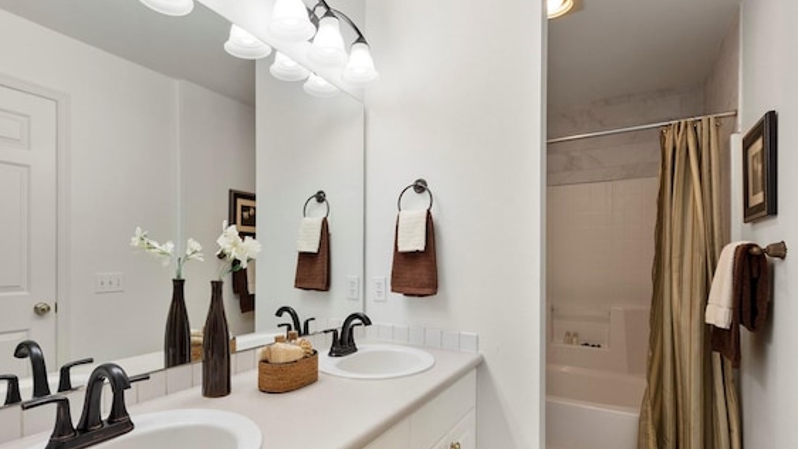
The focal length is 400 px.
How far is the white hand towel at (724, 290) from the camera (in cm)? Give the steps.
Edge pixels: (735, 241), (715, 327)
Physical size ≈ 37.2 cm
Apparent size = sqrt((735 - 715)^2 + (327 - 241)^2) = 88 px
Distance from the camera = focal length * physical size / apparent size = 400 * 37.2 / 88 = 169.1 cm
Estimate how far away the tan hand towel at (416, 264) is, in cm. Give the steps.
Edge pixels: (428, 211), (427, 296)
Physical size ≈ 37.0 cm
Apparent size = sqrt((428 - 427)^2 + (296 - 211)^2) = 85 px
Distance from the camera = focal length * physical size / apparent size = 400 * 37.0 / 85 = 174.1 cm
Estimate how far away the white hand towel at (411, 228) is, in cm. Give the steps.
Edge pixels: (411, 210), (411, 252)
Physical size ≈ 18.0 cm
Apparent size = 252 - 210 = 42 px
Distance from the camera = focal length * physical size / apparent size = 400 * 18.0 / 42 = 171.4 cm
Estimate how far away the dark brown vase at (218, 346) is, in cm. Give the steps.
Edge pixels: (216, 279), (216, 397)
Physical size ≈ 33.0 cm
Apparent size = 397 - 279 = 118 px
Distance from the camera = focal length * physical size / apparent size = 400 * 33.0 / 118 = 111.9 cm
